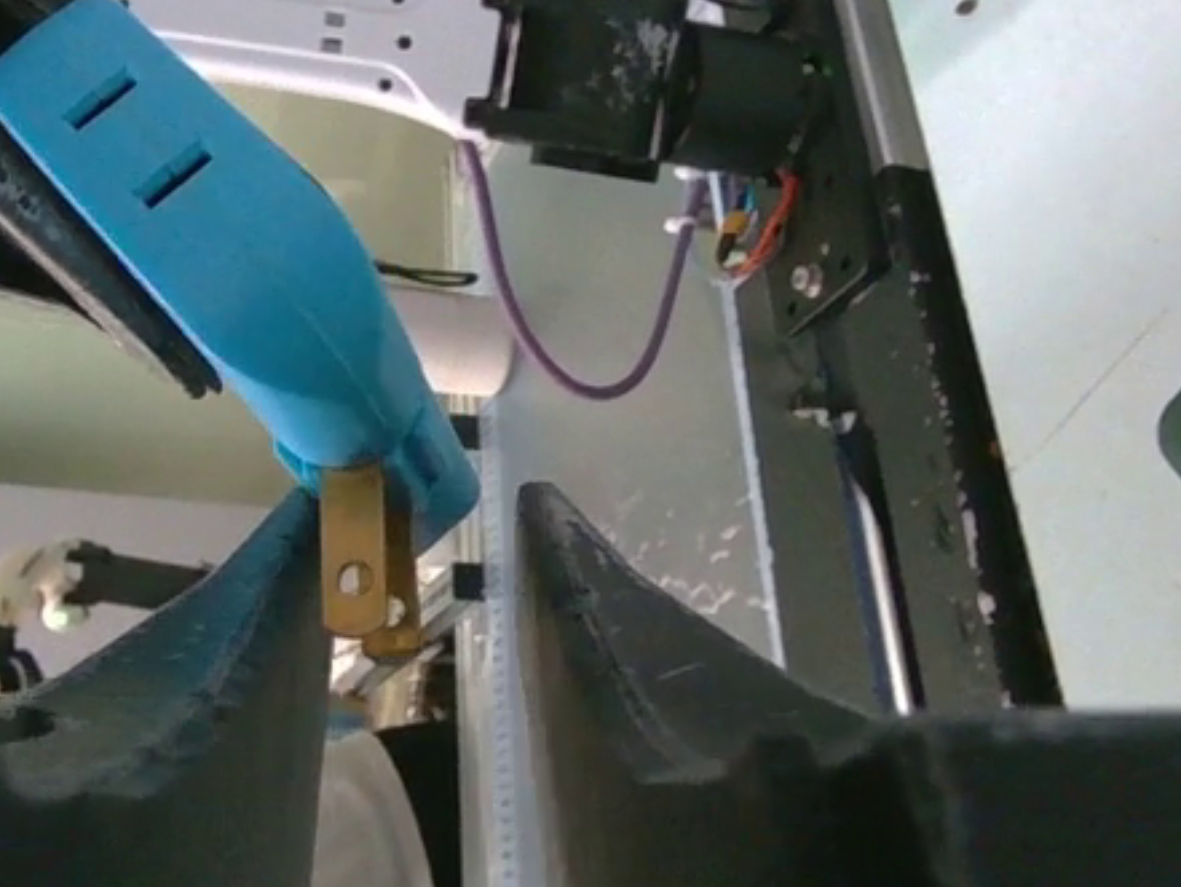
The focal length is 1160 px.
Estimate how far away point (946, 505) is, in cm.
40.4
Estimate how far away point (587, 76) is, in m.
0.456
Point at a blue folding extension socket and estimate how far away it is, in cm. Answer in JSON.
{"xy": [223, 229], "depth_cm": 9.5}
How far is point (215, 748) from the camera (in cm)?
6.9
